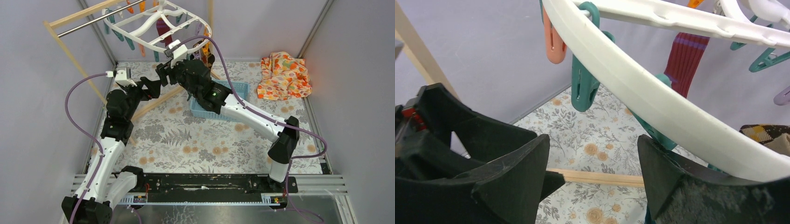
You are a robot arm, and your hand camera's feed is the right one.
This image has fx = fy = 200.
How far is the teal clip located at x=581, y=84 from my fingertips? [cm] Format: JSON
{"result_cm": 5.0}

